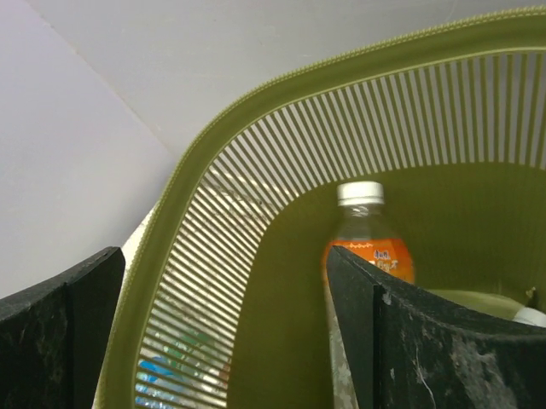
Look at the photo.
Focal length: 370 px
### Looking at the image, does the bin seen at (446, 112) sit to the right of the end effector?
1) Yes
2) No
1

### Find the distance between the bin and the camera.
1) 45 cm
2) 6 cm
3) 23 cm
4) 12 cm
3

